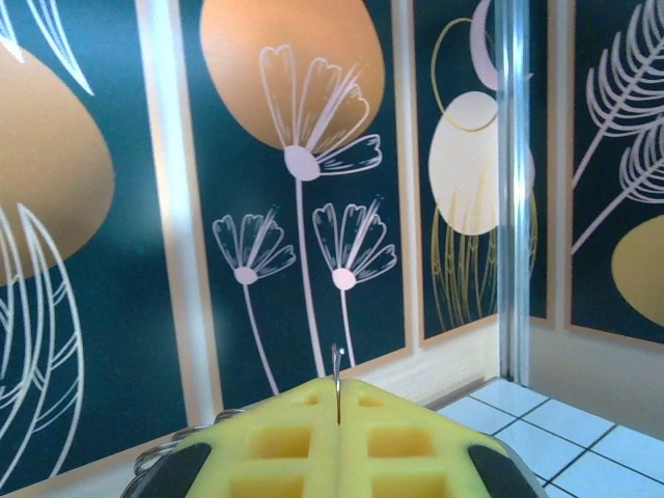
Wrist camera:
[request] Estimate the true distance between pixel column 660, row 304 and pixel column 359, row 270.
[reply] 46 centimeters.
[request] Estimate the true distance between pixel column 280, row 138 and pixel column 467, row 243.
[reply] 40 centimeters.
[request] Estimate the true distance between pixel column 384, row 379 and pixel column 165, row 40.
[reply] 54 centimeters.
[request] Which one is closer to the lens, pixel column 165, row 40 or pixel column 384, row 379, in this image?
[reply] Pixel column 165, row 40.
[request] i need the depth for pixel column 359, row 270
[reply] 60 centimeters.
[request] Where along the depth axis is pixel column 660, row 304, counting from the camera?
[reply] 62 centimeters.
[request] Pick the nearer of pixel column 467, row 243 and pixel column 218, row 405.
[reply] Pixel column 218, row 405.
